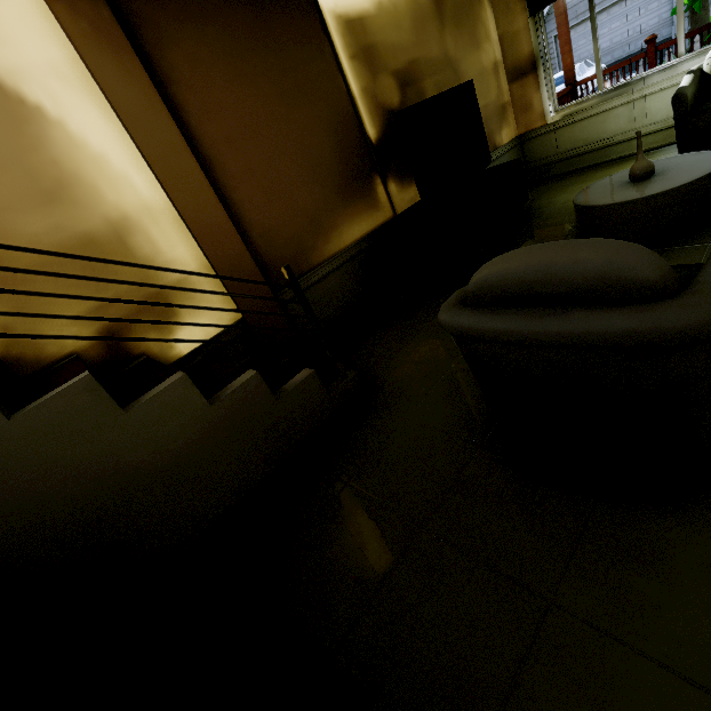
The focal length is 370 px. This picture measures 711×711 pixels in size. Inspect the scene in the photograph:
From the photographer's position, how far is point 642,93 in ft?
13.6

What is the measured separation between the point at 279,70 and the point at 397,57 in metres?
1.48

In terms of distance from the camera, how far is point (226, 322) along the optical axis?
2.82m

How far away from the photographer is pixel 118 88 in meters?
2.23

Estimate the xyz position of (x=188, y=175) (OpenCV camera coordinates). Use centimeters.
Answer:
(-115, -124, 251)

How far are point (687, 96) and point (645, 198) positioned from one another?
5.60ft

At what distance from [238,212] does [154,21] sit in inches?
47.9

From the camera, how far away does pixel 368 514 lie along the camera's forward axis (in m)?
1.67

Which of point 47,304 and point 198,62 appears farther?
point 198,62

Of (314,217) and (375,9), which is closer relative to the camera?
(314,217)

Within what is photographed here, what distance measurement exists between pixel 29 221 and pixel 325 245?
6.65 ft

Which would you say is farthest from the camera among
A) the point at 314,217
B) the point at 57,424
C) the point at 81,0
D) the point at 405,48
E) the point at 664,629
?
the point at 405,48

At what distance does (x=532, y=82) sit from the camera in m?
4.79

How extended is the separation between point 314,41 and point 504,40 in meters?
3.13

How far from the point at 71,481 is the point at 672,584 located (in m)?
2.09

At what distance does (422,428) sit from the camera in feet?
6.56

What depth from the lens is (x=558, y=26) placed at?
565 centimetres

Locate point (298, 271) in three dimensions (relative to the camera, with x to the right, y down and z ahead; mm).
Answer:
(-493, -727, 3178)

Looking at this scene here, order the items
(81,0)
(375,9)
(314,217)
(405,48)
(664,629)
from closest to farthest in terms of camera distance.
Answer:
(664,629) < (81,0) < (314,217) < (375,9) < (405,48)

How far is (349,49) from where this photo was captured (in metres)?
3.31

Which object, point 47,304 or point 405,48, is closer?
point 47,304

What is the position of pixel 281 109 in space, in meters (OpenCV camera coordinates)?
(-0.60, -1.99, 2.95)

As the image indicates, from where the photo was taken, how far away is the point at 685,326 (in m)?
0.82
